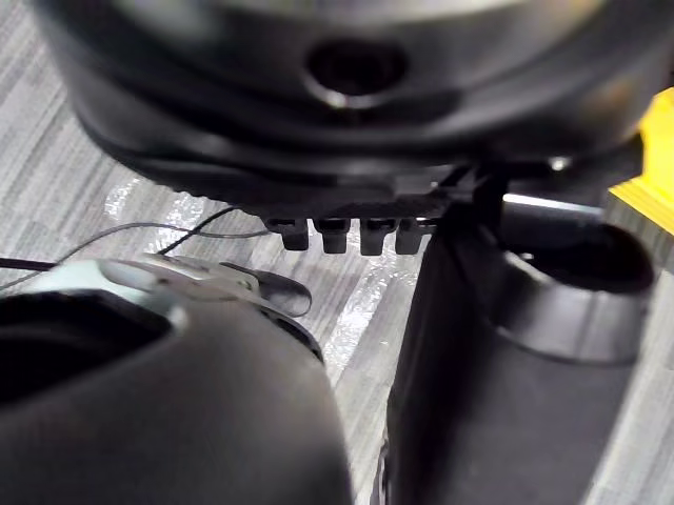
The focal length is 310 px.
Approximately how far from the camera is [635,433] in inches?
29.42

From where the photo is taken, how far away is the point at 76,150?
578mm

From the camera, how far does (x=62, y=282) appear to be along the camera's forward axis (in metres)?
0.150

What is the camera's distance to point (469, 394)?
4.5 centimetres

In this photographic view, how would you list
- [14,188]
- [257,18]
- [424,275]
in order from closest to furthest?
[257,18]
[424,275]
[14,188]

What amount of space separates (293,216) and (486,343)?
5.6 cm

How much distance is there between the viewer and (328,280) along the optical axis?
0.625m

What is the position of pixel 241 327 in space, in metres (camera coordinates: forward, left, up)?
(0.121, 0.042, -0.022)

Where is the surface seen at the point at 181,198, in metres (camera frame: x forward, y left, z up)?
(0.596, 0.320, 0.135)

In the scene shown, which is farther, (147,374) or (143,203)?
(143,203)

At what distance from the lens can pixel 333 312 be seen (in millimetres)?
630

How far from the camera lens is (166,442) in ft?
0.192

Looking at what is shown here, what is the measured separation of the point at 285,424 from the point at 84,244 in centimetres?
69.6

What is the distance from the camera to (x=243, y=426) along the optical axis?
0.075 meters

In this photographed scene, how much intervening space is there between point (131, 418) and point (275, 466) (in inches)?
1.35

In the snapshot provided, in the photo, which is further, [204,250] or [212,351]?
[204,250]

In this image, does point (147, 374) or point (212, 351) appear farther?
point (212, 351)

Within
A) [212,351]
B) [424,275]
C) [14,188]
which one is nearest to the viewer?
[424,275]

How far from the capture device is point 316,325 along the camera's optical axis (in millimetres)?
630

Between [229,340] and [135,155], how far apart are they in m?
0.065

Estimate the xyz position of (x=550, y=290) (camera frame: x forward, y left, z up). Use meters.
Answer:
(0.039, -0.024, -0.003)

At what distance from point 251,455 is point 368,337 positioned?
1.901 ft

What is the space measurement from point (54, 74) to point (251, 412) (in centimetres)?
81.5
